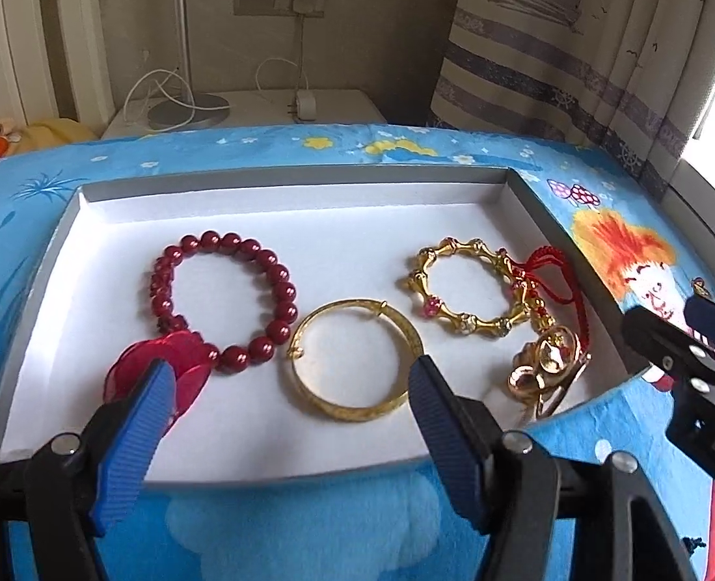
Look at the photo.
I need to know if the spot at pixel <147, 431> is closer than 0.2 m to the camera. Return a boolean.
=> True
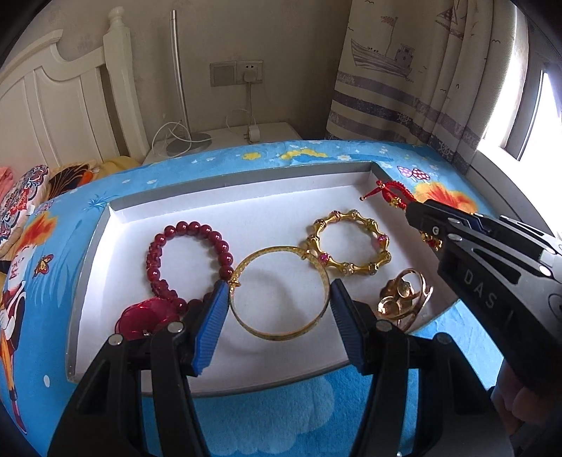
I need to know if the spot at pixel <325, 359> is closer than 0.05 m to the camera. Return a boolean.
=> False
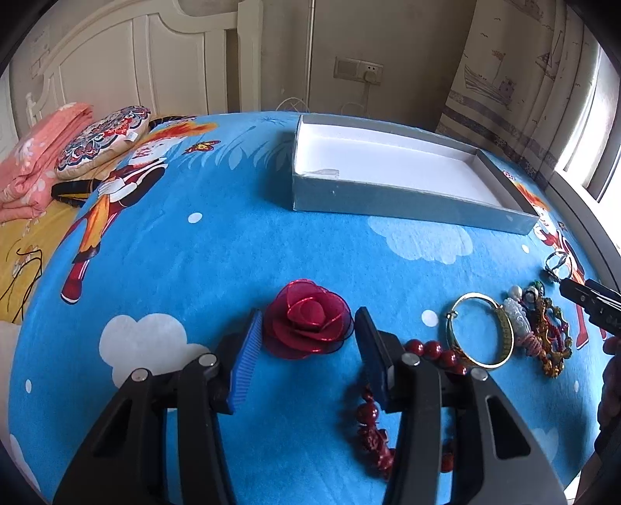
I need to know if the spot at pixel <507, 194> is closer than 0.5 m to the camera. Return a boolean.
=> True
